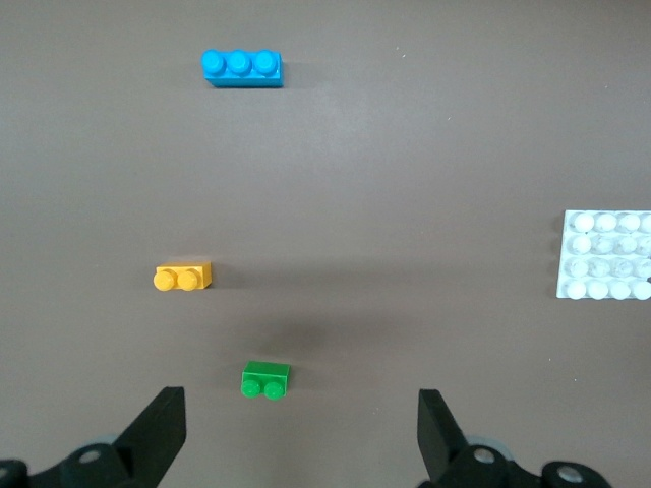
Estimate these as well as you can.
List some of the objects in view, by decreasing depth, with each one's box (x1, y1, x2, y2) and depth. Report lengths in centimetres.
green toy brick: [241, 361, 290, 401]; 54.5 cm
yellow toy brick: [154, 262, 212, 291]; 51.4 cm
blue toy brick: [201, 50, 283, 87]; 47.4 cm

